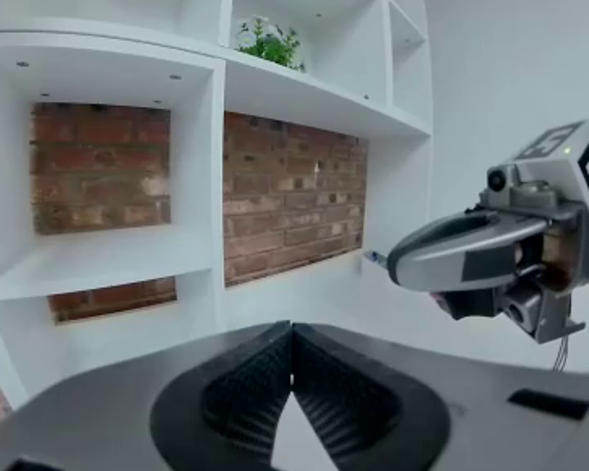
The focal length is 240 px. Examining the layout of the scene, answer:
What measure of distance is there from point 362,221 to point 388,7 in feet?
2.604

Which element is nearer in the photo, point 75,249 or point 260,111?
point 75,249

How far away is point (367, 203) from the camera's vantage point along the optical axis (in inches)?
36.01

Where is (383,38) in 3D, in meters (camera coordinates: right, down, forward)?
(0.216, -0.458, 0.451)

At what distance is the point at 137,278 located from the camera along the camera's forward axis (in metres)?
0.243

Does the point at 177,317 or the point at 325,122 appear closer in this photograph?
the point at 177,317

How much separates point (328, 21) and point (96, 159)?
69.3 centimetres

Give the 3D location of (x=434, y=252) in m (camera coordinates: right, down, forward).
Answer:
(0.084, 0.012, 0.138)

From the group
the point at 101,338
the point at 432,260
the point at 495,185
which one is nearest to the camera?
the point at 432,260

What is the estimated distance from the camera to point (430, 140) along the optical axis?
0.694 metres

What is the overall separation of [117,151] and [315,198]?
60.2cm

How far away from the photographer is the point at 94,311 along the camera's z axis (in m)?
0.452

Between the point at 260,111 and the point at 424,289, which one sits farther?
the point at 260,111

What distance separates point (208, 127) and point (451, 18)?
1.242 metres

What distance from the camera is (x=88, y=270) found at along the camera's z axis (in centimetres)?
22.5

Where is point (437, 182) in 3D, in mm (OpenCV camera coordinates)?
(639, -222, 992)

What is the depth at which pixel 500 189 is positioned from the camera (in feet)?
0.559

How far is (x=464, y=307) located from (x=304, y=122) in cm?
58.8

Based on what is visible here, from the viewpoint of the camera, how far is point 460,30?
727mm

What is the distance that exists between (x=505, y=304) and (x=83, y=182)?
658 millimetres

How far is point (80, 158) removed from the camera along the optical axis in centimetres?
37.8

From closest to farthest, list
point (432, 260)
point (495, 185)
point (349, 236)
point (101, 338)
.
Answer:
1. point (432, 260)
2. point (495, 185)
3. point (101, 338)
4. point (349, 236)

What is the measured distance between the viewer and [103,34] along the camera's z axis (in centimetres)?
15.5
